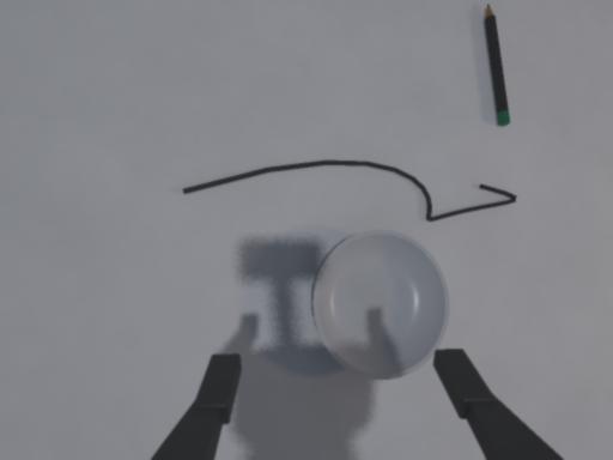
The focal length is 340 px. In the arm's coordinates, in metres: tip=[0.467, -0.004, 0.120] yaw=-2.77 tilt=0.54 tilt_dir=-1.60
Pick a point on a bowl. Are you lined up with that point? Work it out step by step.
Bowl: pixel (381, 304)
Spot straight below the gripper: (288, 324)
Offset right in the picture ≈ 0.062 m
Offset up in the picture ≈ 0.011 m
Picture right, in the arm's axes = (cos(yaw), sin(yaw)) = (cos(-2.77), sin(-2.77)) = (-0.932, -0.363)
Picture up, in the arm's axes = (-sin(yaw), cos(yaw)) = (0.363, -0.932)
Move = offset right * picture right + offset up * picture up = 0.062 * (-0.932, -0.363) + 0.011 * (0.363, -0.932) = (-0.054, -0.033) m
New position = tip + move = (0.467, -0.004) + (-0.054, -0.033) = (0.413, -0.037) m
Distance to move = sqrt((-0.054)^2 + (-0.033)^2) = 0.063 m
Lined up (within 0.02 m)? 0.063 >= 0.02, so no
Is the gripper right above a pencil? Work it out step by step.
Pencil: pixel (497, 68)
Spot straight below the gripper: (288, 324)
Offset right in the picture ≈ 0.172 m
Offset up in the picture ≈ 0.195 m
Picture right, in the arm's axes = (cos(yaw), sin(yaw)) = (cos(-2.77), sin(-2.77)) = (-0.932, -0.363)
Picture up, in the arm's axes = (-sin(yaw), cos(yaw)) = (0.363, -0.932)
Move = offset right * picture right + offset up * picture up = 0.172 * (-0.932, -0.363) + 0.195 * (0.363, -0.932) = (-0.090, -0.244) m
New position = tip + move = (0.467, -0.004) + (-0.090, -0.244) = (0.377, -0.248) m
Distance to move = sqrt((-0.090)^2 + (-0.244)^2) = 0.260 m
Lined up (within 0.02 m)? 0.260 >= 0.02, so no
